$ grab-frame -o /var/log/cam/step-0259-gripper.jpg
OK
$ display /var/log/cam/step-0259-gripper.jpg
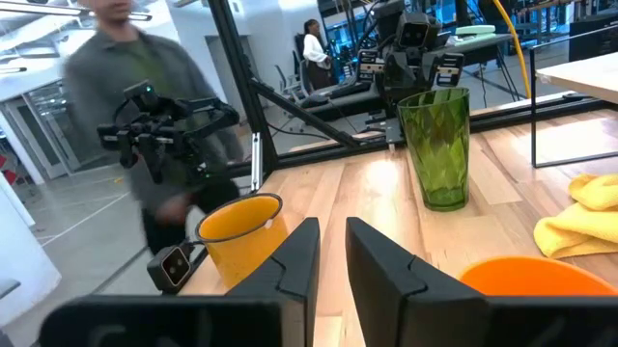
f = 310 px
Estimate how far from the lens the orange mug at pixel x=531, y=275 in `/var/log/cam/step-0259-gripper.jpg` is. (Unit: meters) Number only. 0.20
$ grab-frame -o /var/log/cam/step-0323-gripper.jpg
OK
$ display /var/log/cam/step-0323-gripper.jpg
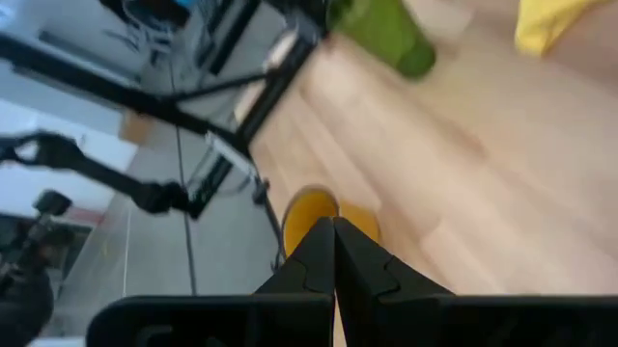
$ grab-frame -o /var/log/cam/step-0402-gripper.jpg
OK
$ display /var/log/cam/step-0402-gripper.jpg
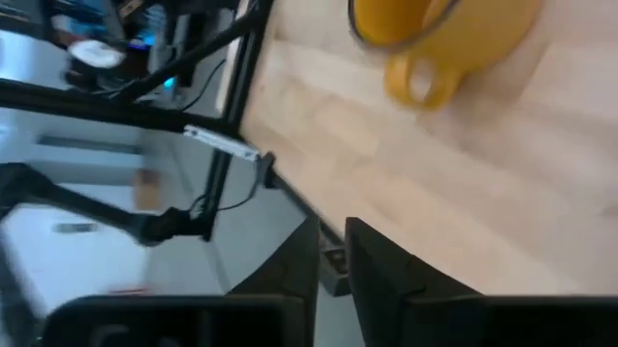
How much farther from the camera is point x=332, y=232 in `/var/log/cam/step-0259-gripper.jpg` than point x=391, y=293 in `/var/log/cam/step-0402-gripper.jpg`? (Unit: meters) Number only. 0.40
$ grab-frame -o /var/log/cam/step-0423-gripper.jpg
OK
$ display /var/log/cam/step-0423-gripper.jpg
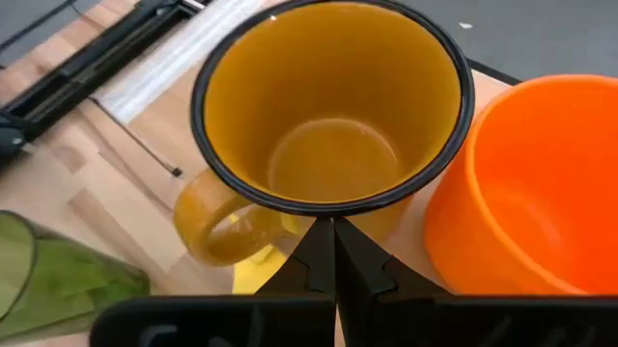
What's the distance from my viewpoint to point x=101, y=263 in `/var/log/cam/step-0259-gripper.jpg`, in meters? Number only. 2.55
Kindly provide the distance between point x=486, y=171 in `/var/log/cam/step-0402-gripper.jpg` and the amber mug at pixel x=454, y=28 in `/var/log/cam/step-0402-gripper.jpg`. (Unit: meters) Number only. 0.11
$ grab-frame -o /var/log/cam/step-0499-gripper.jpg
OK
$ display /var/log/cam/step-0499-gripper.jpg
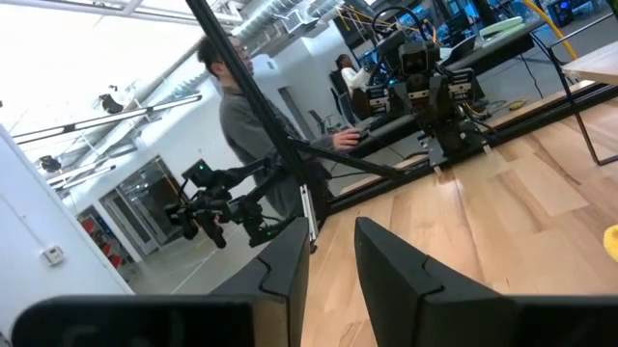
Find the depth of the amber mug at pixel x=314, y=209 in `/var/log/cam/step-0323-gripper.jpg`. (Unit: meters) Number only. 0.43
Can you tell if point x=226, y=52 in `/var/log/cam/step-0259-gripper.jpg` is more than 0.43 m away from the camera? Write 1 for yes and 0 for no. 1
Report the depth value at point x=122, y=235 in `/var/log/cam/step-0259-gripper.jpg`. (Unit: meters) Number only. 2.96
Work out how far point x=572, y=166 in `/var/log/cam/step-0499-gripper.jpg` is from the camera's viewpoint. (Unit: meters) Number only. 0.46
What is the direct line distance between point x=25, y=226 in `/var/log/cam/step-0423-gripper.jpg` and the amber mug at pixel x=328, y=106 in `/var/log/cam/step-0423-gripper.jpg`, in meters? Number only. 0.22
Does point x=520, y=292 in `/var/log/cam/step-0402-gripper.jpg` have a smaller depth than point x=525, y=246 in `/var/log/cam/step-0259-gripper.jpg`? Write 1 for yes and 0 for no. 1
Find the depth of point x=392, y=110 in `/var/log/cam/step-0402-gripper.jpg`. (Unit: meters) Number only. 0.33
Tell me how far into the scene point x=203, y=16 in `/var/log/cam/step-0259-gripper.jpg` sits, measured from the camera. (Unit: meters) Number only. 5.31
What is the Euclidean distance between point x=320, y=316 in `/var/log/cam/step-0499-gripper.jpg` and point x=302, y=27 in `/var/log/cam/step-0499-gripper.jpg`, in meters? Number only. 5.30
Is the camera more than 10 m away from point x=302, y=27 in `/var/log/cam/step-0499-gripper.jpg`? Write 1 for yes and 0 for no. 0
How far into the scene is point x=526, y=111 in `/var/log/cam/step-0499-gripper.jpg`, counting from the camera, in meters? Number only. 0.70
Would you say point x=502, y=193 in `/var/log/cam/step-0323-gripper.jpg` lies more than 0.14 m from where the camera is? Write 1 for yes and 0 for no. 1
